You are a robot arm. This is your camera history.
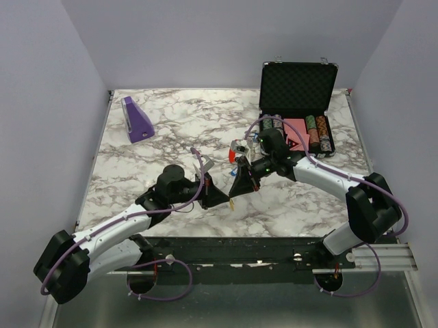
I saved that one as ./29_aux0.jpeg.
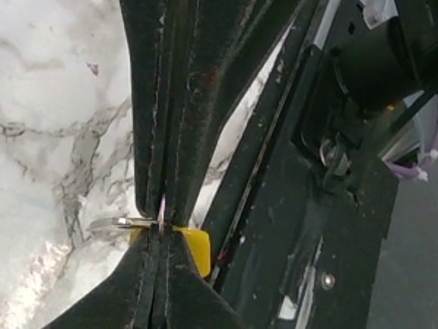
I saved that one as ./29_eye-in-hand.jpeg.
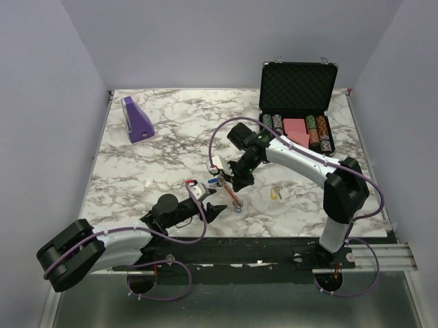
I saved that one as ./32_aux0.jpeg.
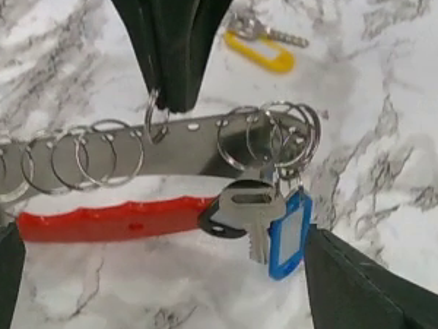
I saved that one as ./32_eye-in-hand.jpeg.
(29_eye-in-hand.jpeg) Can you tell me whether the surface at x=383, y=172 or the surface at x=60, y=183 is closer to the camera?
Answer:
That's the surface at x=60, y=183.
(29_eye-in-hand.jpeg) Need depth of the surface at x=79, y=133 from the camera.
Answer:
It's roughly 31.8 cm from the lens.
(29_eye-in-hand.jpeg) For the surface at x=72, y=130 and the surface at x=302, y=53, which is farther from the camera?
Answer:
I think the surface at x=302, y=53.
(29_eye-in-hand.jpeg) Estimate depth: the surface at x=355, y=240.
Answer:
Approximately 43.7 cm.
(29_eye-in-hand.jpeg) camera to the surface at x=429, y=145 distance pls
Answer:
Looks like 55.4 cm.
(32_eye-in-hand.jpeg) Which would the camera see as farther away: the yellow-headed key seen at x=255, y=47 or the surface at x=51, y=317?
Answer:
It would be the yellow-headed key seen at x=255, y=47.
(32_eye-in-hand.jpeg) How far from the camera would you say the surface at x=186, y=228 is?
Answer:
Around 26.0 cm.
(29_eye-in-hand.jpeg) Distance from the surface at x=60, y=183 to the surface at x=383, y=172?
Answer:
They're about 29.2 cm apart.
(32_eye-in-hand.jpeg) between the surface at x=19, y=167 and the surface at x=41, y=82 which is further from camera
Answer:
The surface at x=41, y=82, it's more distant.
